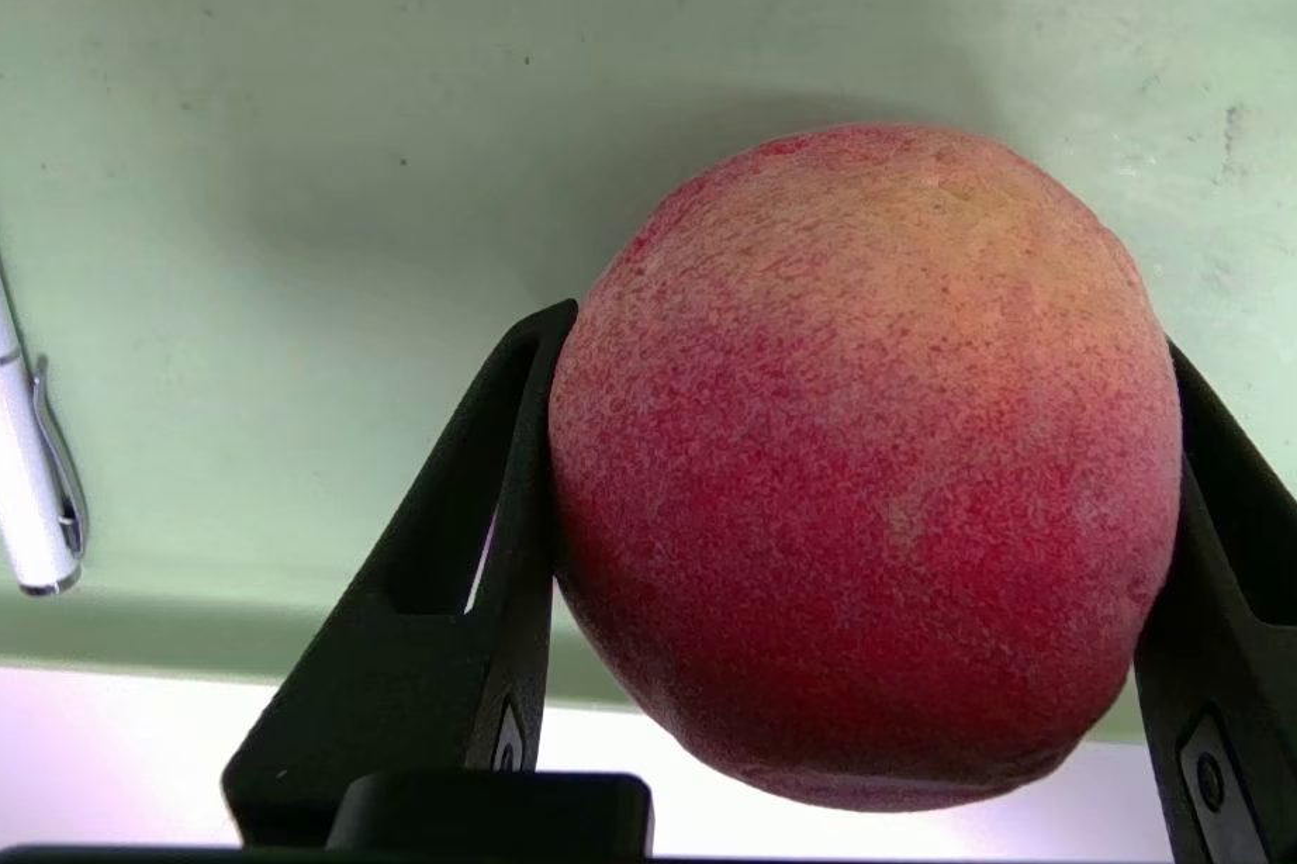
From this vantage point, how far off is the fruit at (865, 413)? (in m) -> around 0.081 metres
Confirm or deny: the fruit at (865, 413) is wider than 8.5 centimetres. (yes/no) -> no
